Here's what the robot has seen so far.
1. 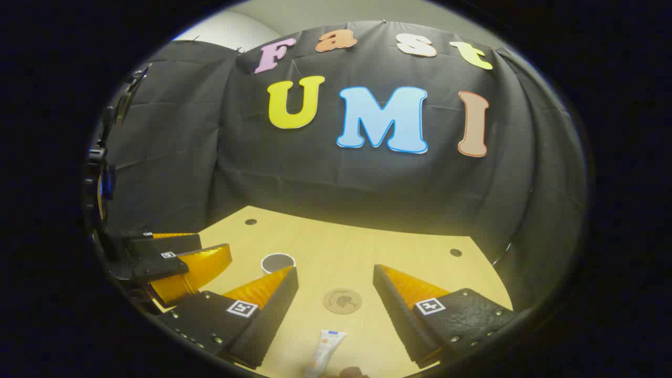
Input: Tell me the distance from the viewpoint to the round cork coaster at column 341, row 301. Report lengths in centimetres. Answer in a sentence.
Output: I'd say 30.0 centimeters.
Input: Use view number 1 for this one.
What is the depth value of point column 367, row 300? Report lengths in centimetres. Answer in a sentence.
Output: It's about 30.8 centimeters away.
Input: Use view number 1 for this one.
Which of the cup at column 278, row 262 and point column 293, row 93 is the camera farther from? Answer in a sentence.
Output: The farther one is point column 293, row 93.
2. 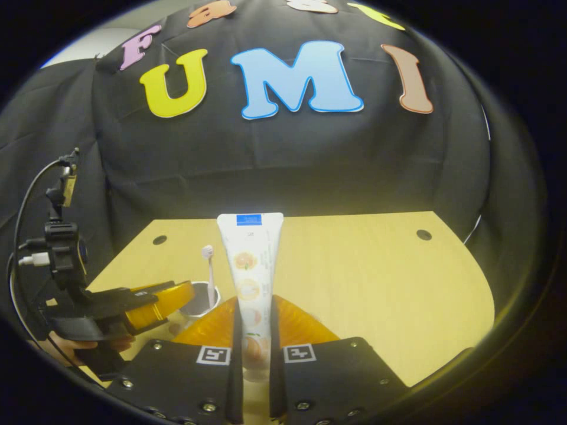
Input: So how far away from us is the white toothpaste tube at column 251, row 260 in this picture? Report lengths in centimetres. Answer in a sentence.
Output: It's 11.2 centimeters away.
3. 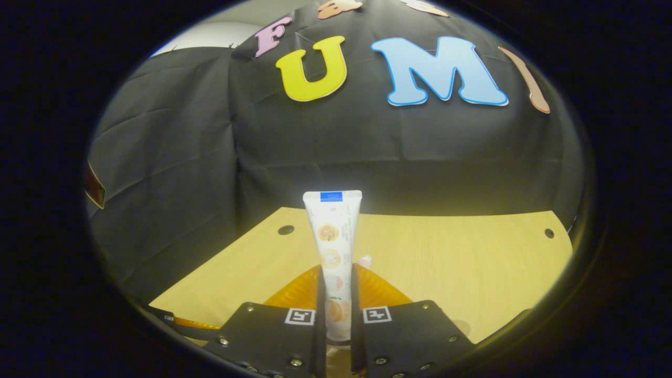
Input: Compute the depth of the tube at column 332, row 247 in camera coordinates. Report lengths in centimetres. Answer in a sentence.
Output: It's about 11.5 centimeters away.
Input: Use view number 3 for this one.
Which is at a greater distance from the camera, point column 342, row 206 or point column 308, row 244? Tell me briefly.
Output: Probably point column 308, row 244.
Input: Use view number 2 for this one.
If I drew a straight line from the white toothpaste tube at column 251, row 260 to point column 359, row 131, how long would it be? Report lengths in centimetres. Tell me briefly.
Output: Roughly 53.2 centimeters.
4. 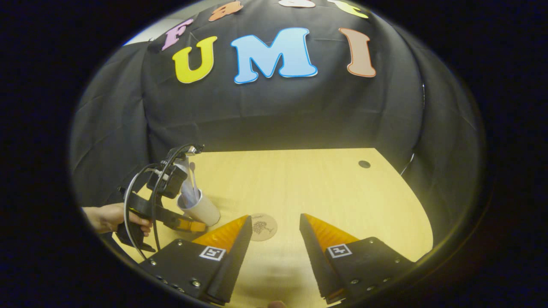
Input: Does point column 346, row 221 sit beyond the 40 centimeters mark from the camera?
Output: no
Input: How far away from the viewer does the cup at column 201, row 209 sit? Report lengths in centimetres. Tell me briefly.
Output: 24.8 centimeters or so.
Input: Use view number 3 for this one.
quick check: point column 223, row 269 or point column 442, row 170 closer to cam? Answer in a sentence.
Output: The nearer one is point column 223, row 269.
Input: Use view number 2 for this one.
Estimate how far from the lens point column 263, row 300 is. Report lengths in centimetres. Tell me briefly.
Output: Around 11.6 centimeters.
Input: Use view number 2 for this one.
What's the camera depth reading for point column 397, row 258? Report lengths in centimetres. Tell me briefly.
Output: Depth: 39.6 centimeters.
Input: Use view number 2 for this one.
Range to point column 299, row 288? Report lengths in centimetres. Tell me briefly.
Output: Roughly 34.6 centimeters.
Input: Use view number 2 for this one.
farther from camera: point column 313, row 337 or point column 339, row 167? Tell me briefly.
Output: Probably point column 339, row 167.
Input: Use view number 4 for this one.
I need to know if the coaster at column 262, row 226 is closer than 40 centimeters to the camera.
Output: yes
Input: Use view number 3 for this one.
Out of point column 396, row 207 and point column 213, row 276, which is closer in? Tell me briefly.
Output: Point column 213, row 276, by the look of it.
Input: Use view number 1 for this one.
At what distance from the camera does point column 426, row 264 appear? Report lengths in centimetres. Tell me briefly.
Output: Roughly 43.5 centimeters.
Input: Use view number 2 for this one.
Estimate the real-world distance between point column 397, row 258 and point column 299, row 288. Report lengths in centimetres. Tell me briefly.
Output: Roughly 25.8 centimeters in a straight line.
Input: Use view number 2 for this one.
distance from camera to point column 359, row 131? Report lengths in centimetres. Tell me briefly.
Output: Maybe 47.7 centimeters.
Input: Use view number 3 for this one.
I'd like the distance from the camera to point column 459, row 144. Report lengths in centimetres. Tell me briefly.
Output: Depth: 34.8 centimeters.
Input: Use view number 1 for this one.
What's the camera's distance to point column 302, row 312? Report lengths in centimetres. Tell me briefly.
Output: Roughly 26.2 centimeters from the viewpoint.
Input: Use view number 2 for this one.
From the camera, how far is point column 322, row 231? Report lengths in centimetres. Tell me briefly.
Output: Roughly 54.4 centimeters.
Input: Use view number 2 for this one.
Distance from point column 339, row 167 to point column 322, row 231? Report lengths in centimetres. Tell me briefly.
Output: About 22.3 centimeters apart.
